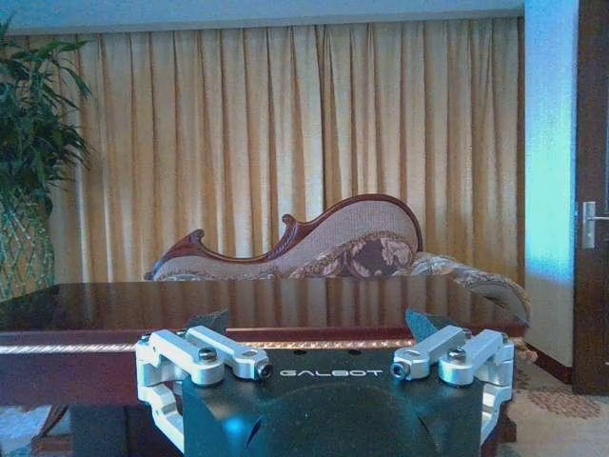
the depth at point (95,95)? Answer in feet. 9.1 ft
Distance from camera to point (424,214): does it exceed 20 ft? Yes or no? no
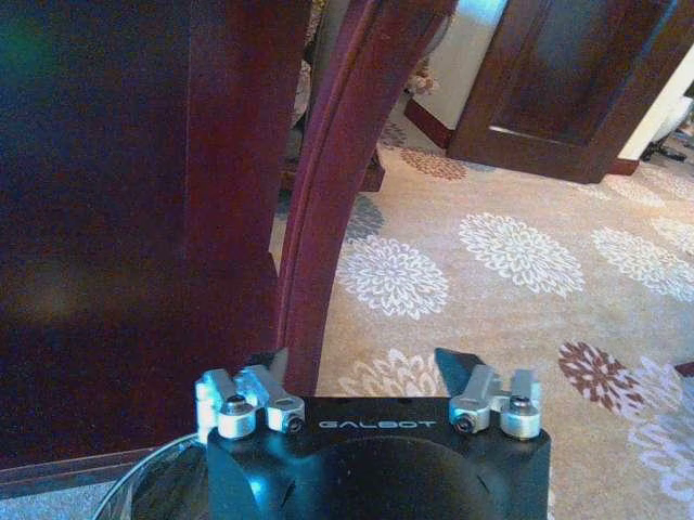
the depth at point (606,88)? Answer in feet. 6.0 ft
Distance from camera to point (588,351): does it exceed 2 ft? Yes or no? yes
